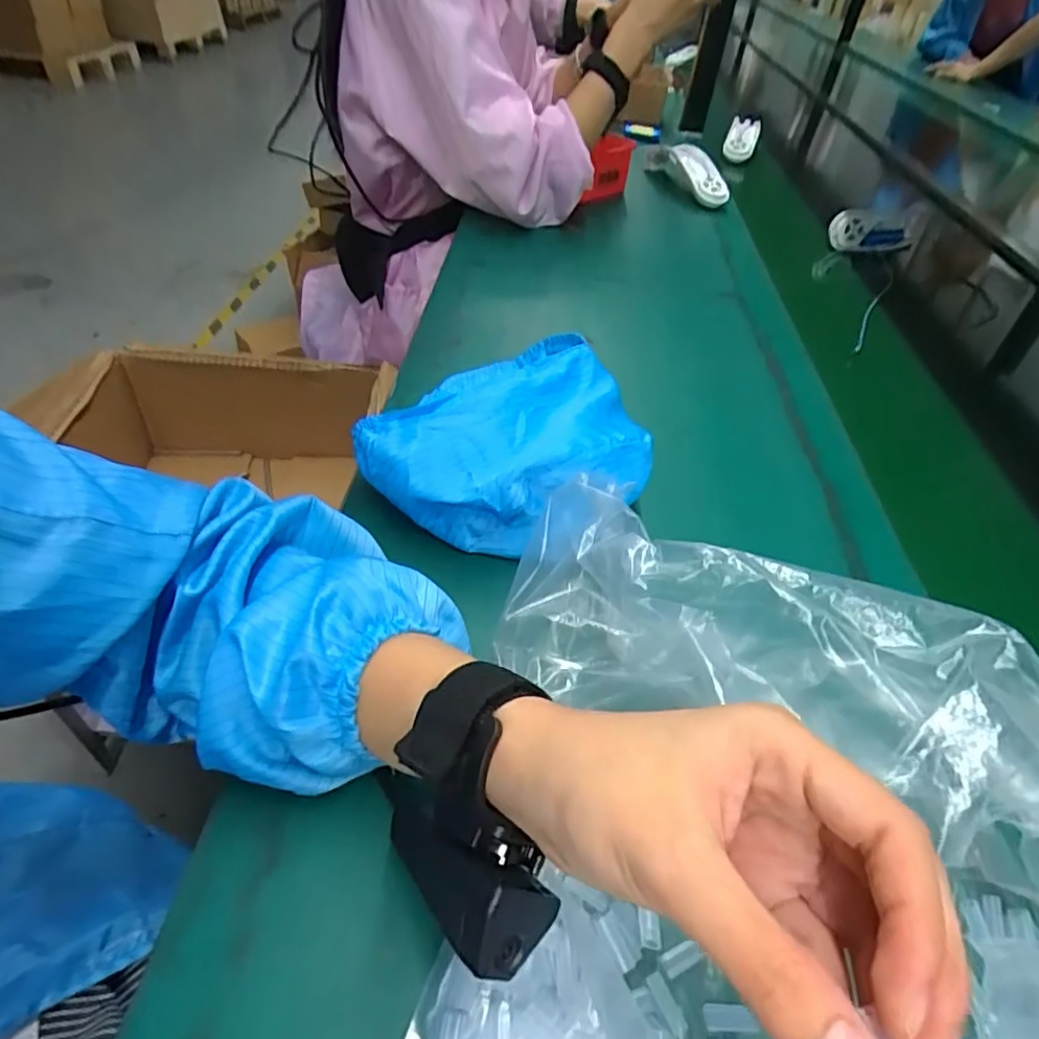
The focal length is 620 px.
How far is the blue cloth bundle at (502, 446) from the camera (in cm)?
42.9
